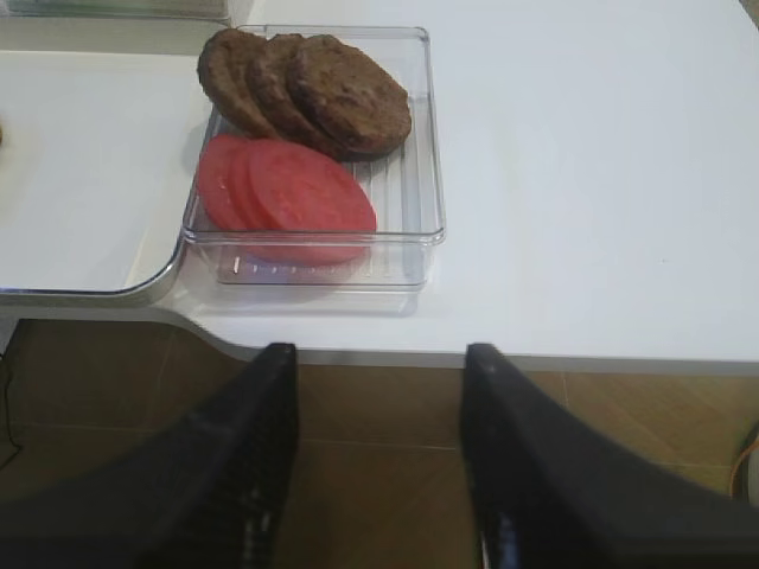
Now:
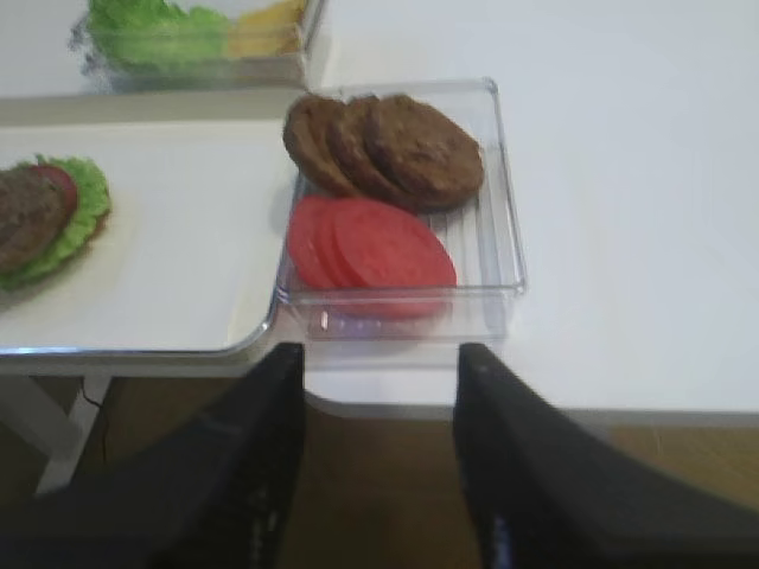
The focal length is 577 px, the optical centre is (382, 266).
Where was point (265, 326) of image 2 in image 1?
[169, 267]
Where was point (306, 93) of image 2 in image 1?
[226, 26]
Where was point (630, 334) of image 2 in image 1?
[542, 286]
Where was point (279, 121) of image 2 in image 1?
[194, 55]
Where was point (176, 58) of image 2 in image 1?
out of view
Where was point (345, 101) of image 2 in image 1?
[268, 37]
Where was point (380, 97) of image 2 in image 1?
[306, 37]
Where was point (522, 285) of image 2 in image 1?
[440, 233]
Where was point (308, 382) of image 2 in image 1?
[217, 328]
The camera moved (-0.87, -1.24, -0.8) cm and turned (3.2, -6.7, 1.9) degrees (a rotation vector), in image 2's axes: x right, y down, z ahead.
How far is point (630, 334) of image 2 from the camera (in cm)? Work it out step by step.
Match in image 1: (542, 286)
Lens distortion: small
Without the rotation = (542, 286) rotated by (-3.2, 6.7, -1.9) degrees = (619, 313)
Parallax in y = 313 - 334 = -21 px
Pixels from centre = 313 - 266 = 47 px
Depth = (focal length * move down - pixels from centre * move ahead) / parallax = (577 * (-1.24) - 47 * (-0.8)) / (-21) = (-715.48 - (-37.6)) / (-21) = -677.88 / (-21) = 32.3 cm
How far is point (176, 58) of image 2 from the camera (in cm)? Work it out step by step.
Match in image 1: out of view, so can't triangulate
Estimated depth: about 48.3 cm
